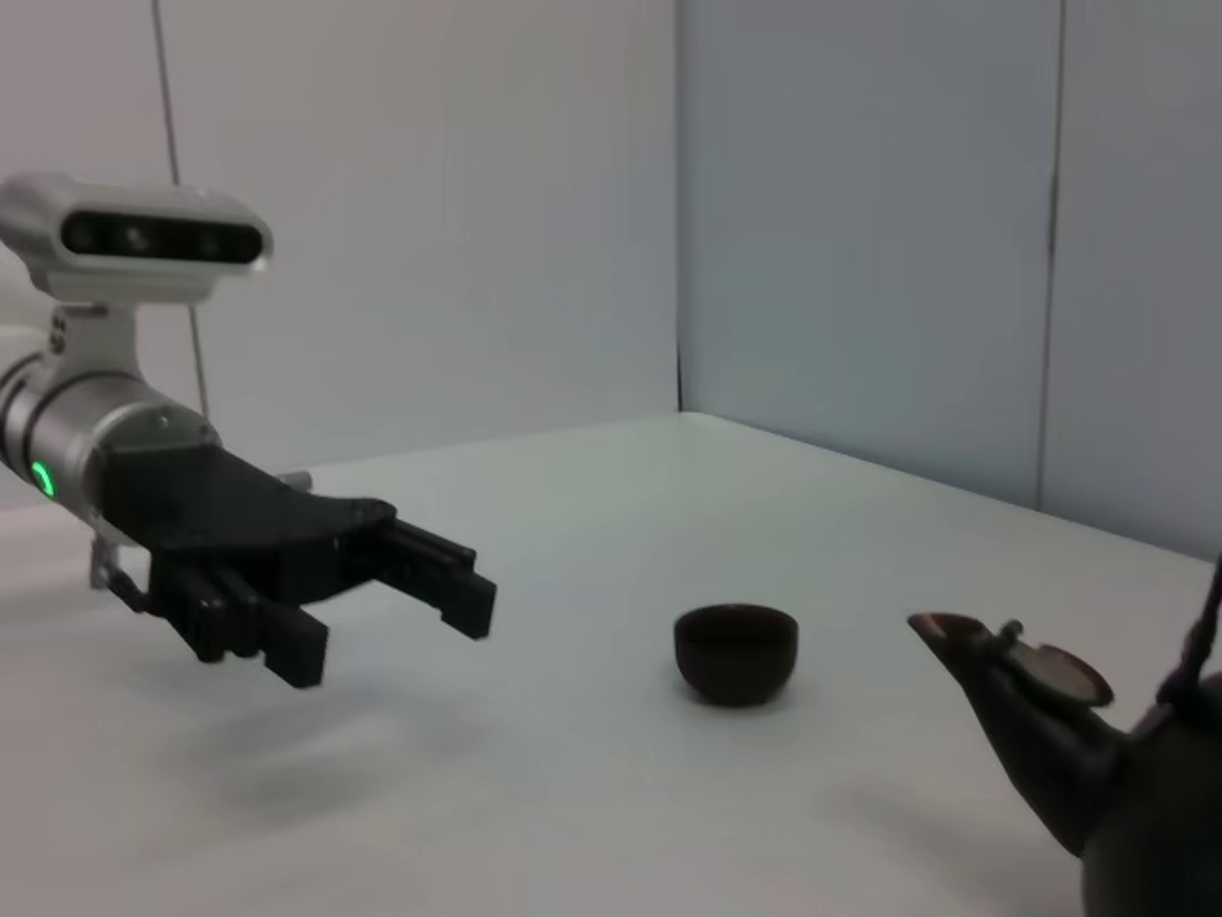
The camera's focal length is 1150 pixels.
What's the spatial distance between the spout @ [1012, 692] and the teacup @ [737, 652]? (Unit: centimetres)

~15.9 cm.

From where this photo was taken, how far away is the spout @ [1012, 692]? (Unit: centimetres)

~29.6 cm.

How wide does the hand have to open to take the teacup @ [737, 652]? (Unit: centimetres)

~4.8 cm.

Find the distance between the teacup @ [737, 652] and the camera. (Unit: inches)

~17.5 in.

